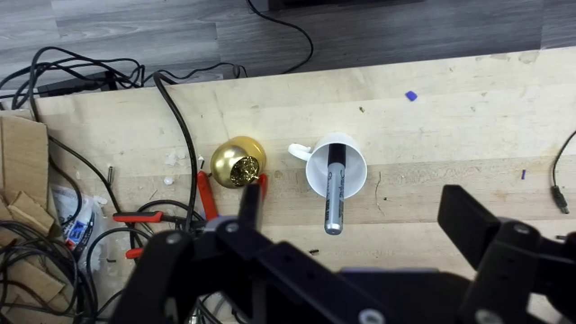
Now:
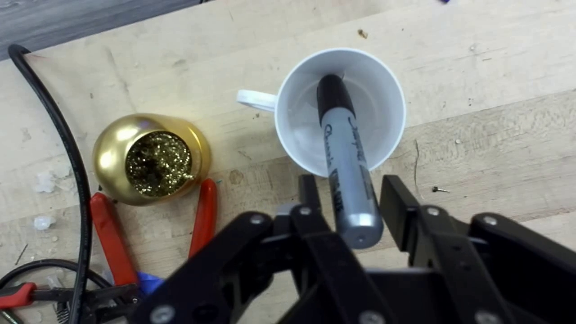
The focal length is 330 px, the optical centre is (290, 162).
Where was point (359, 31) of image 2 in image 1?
[360, 108]
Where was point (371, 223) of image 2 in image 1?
[337, 228]
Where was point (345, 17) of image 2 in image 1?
[353, 98]
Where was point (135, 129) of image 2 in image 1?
[233, 152]
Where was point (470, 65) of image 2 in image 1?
[417, 137]
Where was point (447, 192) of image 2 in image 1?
[391, 201]
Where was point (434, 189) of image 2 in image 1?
[385, 198]
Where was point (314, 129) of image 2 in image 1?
[324, 168]
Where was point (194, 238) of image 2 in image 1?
hidden
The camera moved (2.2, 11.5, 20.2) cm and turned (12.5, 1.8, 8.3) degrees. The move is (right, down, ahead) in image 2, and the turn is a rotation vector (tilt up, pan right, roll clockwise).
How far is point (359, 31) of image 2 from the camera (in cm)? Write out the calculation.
In image 1: (360, 108)
Lens distortion: small
Corrected for the turn = (360, 108) rotated by (-12.5, -1.8, -8.3) degrees = (345, 172)
Disparity in y = 172 − 31 = 141 px
Pixels from centre = 172 − 162 = 10 px
Depth = (focal length × move down − pixels from centre × move ahead) ÷ disparity = (330 × 11.5 − 10 × 20.2) ÷ 141 = (3795 − 202) ÷ 141 = 3593 ÷ 141 = 25.5 cm
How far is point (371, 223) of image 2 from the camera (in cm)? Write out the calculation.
In image 1: (337, 228)
Lens distortion: small
Corrected for the turn = (337, 228) rotated by (-12.5, -1.8, -8.3) degrees = (344, 299)
Disparity in y = 299 − 223 = 76 px
Pixels from centre = 299 − 162 = 137 px
Depth = (focal length × move down − pixels from centre × move ahead) ÷ disparity = (330 × 11.5 − 137 × 20.2) ÷ 76 = (3795 − 2767.4) ÷ 76 = 1027.6 ÷ 76 = 13.5 cm
